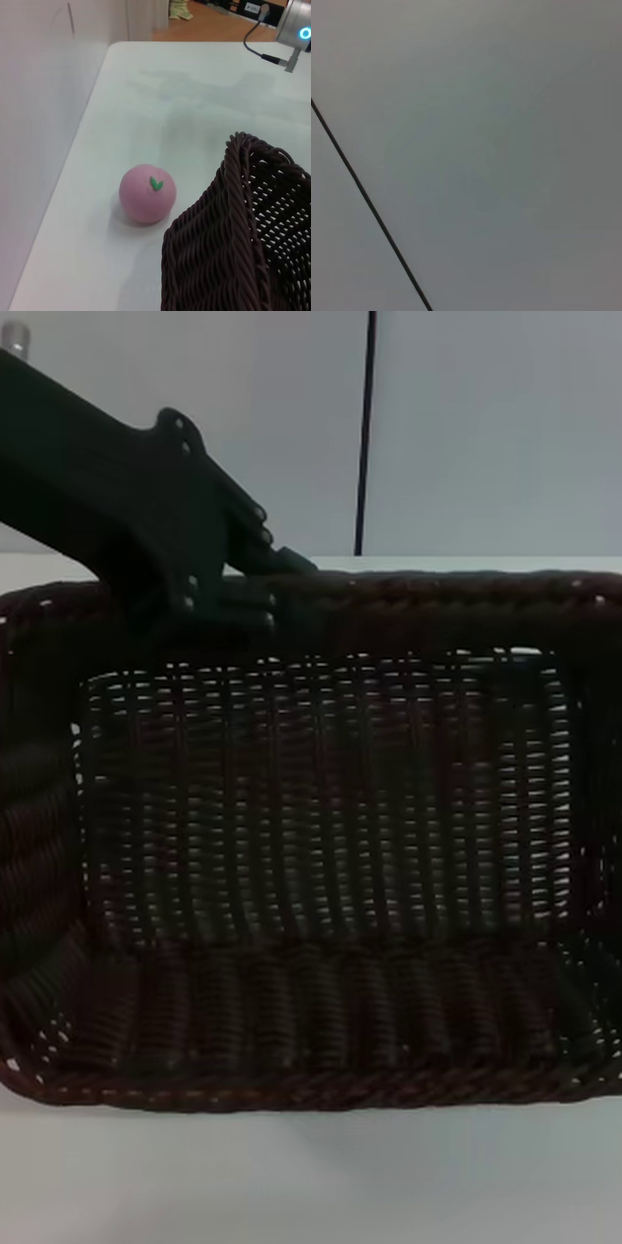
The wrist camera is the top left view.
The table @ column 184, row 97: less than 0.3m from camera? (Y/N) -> N
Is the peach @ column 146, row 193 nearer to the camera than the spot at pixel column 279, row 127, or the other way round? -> The peach @ column 146, row 193
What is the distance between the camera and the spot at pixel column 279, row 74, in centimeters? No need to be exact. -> 67cm
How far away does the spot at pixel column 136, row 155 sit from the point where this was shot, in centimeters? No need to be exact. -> 53cm
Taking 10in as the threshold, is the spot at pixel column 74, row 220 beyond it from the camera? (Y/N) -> Y
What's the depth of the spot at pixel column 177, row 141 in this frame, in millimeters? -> 551mm
